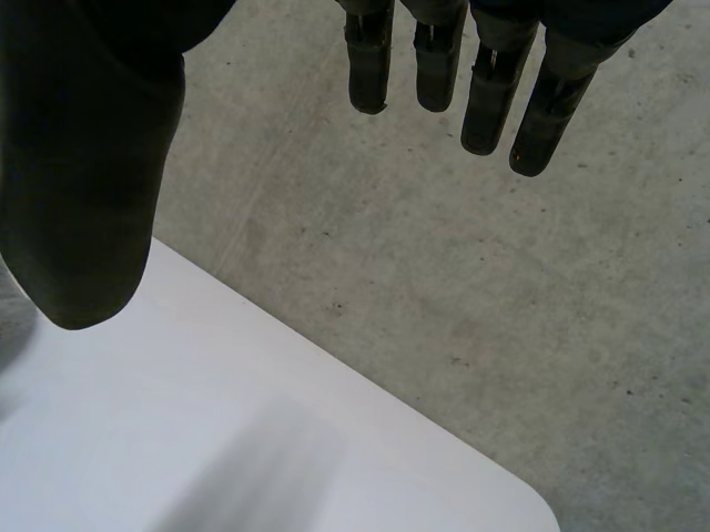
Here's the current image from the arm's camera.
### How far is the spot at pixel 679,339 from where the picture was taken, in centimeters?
61 cm

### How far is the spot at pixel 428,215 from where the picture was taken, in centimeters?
66 cm

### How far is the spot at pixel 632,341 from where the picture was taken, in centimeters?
62 cm

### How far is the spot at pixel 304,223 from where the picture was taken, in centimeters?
70 cm

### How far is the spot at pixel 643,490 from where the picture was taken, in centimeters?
65 cm

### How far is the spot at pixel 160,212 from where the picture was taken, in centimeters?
75 cm

